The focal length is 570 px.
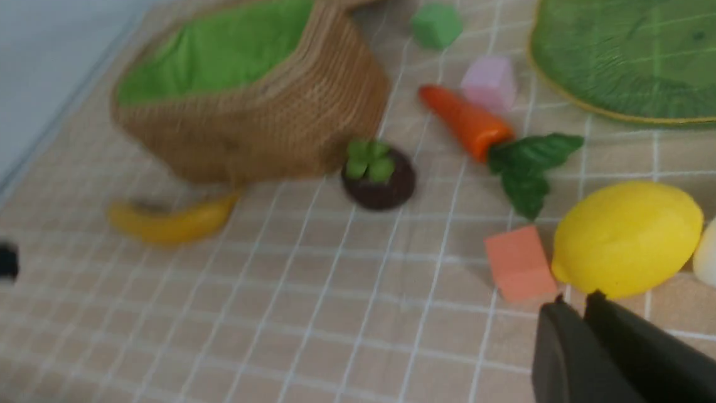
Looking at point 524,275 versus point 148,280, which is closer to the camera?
point 524,275

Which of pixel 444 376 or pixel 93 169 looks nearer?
pixel 444 376

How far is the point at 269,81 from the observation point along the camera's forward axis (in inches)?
18.74

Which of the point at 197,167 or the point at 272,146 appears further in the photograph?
the point at 197,167

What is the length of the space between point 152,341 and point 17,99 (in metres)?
0.815

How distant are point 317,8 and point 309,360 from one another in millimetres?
293

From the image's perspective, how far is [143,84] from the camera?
614 millimetres

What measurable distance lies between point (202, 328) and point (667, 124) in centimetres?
41.2

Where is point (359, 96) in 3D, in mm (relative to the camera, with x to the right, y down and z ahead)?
(2, -98, 536)

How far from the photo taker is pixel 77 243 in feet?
2.269

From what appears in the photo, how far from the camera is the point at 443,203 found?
0.474 meters

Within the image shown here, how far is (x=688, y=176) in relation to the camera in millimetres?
394

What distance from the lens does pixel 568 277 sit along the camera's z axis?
0.352m

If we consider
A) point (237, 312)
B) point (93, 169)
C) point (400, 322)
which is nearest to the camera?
point (400, 322)

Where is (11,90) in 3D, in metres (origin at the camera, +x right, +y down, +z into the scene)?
(-0.704, -0.227, 1.161)

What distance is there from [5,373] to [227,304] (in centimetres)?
28.0

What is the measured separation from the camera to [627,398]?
8.1 centimetres

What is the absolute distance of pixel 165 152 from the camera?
59.7 cm

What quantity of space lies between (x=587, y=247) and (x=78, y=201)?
0.654 metres

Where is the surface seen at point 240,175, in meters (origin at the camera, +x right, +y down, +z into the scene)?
(-0.122, -0.027, 0.594)

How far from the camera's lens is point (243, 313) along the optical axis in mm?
499

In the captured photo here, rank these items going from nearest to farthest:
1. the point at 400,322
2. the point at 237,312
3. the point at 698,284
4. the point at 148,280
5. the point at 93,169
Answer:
the point at 698,284 → the point at 400,322 → the point at 237,312 → the point at 148,280 → the point at 93,169

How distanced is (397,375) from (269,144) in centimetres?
23.9
